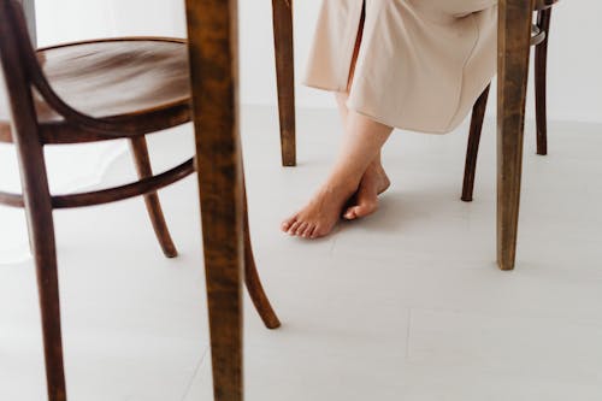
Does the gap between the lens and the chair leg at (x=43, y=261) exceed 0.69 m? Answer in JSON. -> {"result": true}
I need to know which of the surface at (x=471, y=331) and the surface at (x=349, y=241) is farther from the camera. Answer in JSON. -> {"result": "surface at (x=349, y=241)"}
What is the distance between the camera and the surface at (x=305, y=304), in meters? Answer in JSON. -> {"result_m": 2.13}
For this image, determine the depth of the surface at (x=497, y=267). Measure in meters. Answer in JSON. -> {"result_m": 2.25}
